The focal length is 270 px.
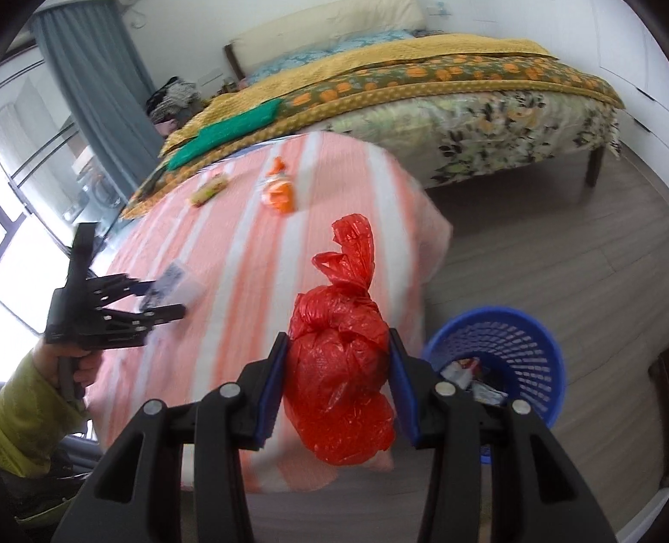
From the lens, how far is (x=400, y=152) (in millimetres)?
595

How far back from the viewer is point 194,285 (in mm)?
279

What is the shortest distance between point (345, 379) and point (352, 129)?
0.607 metres

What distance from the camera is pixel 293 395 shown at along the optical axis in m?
0.103

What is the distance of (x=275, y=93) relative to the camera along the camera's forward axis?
0.808 metres

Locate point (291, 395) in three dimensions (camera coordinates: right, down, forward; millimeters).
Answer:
(-19, 54, 104)

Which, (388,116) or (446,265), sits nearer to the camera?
(388,116)

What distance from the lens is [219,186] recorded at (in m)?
0.452

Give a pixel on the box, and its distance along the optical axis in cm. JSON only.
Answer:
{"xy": [174, 279], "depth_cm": 26.5}

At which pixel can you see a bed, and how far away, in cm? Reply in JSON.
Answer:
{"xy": [421, 79], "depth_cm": 49.4}

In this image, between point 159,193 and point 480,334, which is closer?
point 480,334

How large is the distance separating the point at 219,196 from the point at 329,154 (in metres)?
0.217

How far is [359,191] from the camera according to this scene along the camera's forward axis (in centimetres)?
31.9

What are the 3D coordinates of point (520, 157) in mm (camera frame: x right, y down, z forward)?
(561, -350, 598)

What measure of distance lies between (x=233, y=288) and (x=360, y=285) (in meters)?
0.198

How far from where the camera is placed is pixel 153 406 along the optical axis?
0.201 ft

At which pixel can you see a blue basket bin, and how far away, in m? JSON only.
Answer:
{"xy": [507, 350], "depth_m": 0.438}

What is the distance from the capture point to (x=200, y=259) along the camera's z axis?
13.50 inches

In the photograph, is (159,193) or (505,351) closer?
(505,351)

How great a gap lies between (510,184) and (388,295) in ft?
3.264

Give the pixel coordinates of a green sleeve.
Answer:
[21, 423]

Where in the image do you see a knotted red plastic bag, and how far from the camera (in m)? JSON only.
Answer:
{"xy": [339, 371], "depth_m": 0.100}
